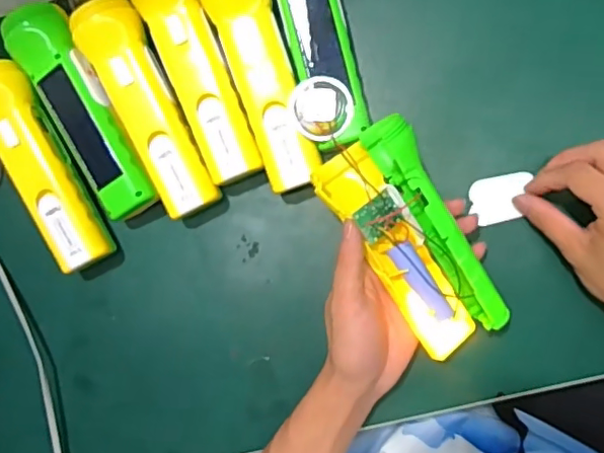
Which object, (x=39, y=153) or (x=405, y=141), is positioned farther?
(x=39, y=153)

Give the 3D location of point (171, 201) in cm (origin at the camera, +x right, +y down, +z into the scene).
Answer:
(-9.7, -1.8, 44.1)

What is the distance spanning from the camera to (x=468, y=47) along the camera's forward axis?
46.8cm

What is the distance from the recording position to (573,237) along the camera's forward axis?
0.402 m

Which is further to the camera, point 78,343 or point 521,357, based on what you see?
point 78,343

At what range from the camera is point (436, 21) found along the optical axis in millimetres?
470

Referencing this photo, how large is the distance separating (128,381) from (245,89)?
25.8cm

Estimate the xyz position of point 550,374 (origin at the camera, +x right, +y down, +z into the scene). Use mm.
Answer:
(194, 115, 437)

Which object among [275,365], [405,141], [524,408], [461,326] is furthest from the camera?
[524,408]

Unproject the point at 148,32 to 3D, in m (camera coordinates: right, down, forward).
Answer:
(-0.114, -0.143, 0.449)

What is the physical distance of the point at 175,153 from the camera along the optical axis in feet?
1.450

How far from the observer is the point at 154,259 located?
1.573 feet

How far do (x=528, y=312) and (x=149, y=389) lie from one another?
0.314 m

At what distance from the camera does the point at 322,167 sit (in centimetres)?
42.6

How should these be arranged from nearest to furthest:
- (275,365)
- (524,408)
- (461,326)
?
(461,326) < (275,365) < (524,408)

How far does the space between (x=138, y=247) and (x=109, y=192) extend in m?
0.056

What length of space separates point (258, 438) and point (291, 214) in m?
0.185

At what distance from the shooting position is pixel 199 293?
0.475 metres

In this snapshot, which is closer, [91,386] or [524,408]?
[91,386]

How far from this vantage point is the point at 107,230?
47.0cm

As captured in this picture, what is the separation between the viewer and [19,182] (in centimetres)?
45.2

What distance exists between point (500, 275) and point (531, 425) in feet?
0.591

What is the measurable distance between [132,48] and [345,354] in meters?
0.270
